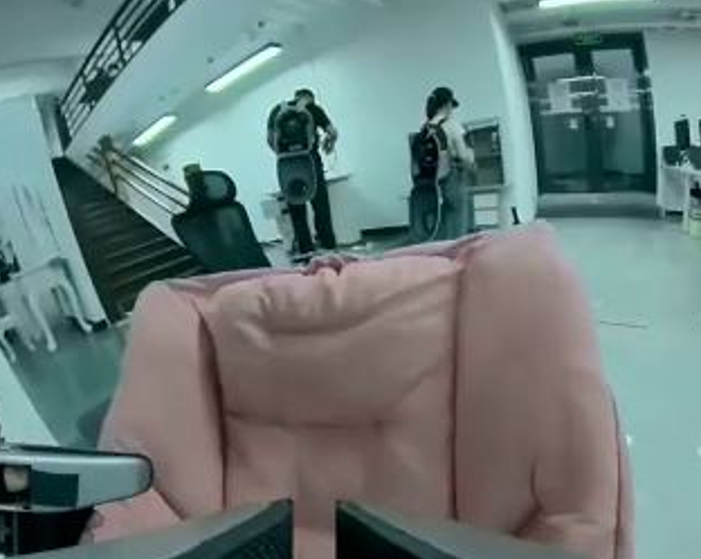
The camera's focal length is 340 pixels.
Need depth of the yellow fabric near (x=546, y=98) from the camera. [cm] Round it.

no yellow fabric visible

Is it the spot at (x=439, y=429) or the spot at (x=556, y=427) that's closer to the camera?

the spot at (x=556, y=427)

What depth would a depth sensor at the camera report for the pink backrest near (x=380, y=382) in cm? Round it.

~41 cm

